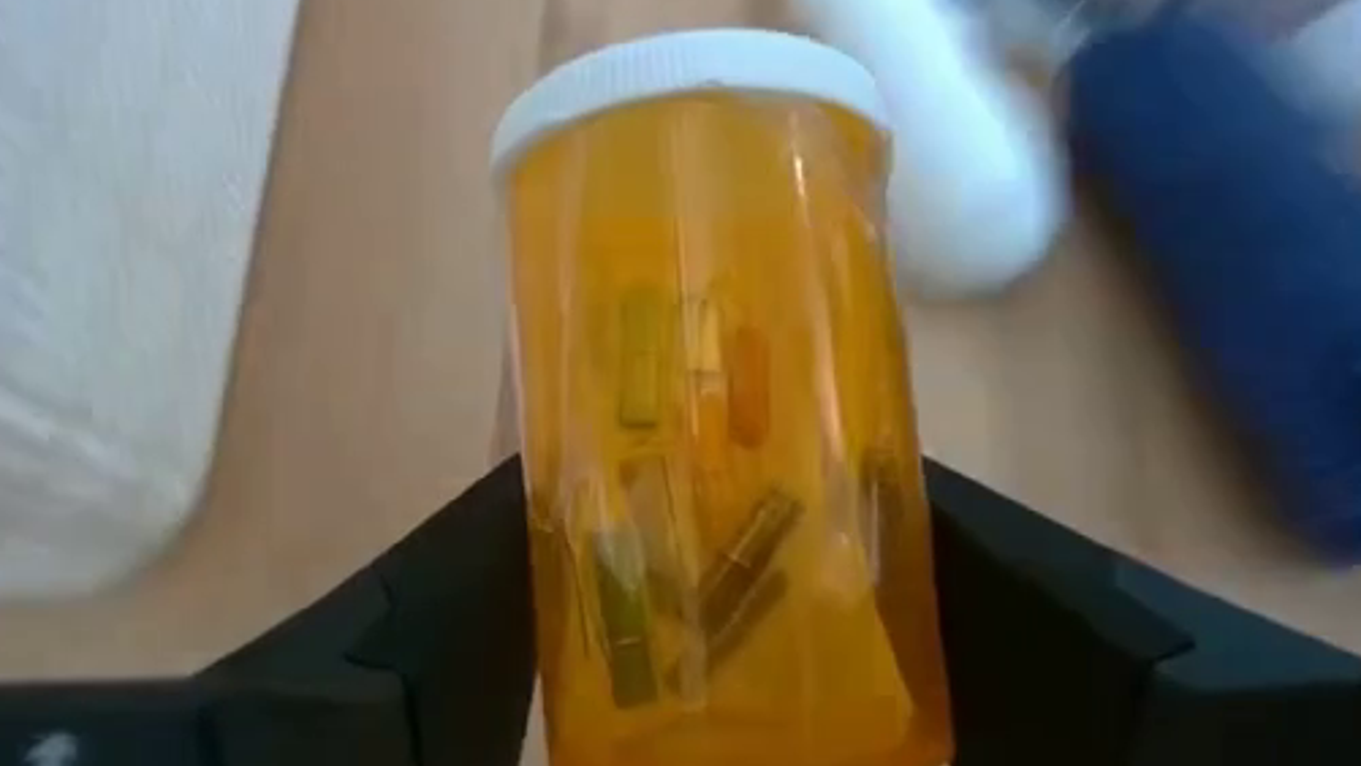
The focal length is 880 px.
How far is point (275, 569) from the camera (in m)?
0.15
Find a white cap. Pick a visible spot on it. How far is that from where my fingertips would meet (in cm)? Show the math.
Where the fingertips would meet: pixel (702, 477), depth ≈ 11.0 cm
White cap: pixel (761, 61), depth ≈ 8.5 cm
Ahead = object depth - fingertip depth = 8.5 - 11.0 = -2.5 cm
Right of the fingertips ≈ 0.4 cm
Down from the fingertips ≈ -4.5 cm
Straight-line distance = √(ahead² + right² + down²) = √((-2.5)² + 0.4² + (-4.5)²) = 5.2 cm
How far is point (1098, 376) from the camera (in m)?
0.17
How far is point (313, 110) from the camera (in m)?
0.19
